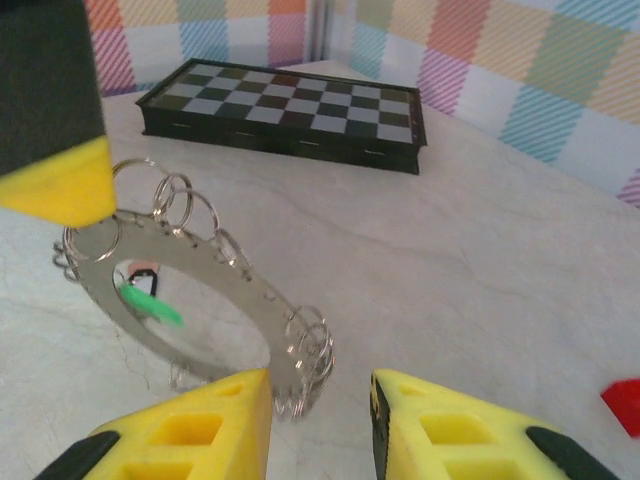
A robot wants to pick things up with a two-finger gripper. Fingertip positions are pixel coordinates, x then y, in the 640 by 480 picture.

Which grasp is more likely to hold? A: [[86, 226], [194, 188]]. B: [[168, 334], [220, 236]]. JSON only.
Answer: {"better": "B", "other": "misses"}

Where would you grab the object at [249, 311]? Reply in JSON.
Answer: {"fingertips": [[170, 329], [242, 249]]}

